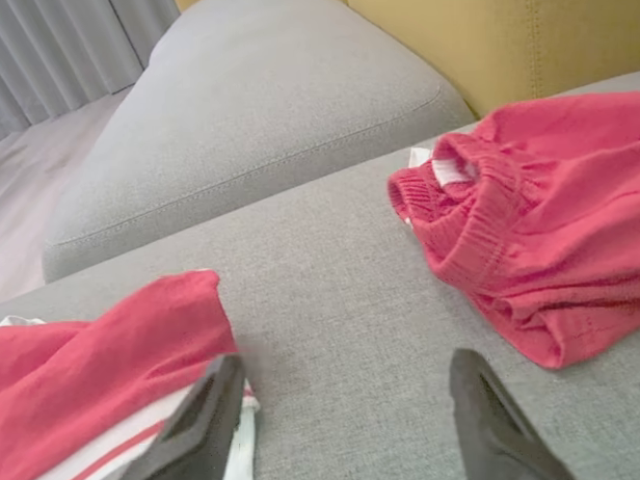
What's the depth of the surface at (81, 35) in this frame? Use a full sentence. In camera coordinates, the surface at (81, 35) has a depth of 138.6 in.
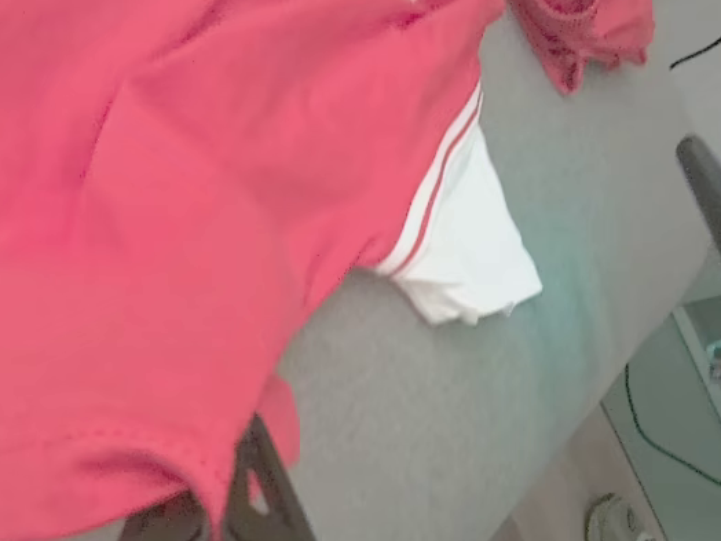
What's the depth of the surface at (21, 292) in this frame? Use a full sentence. In camera coordinates, the surface at (21, 292) has a depth of 7.6 in.
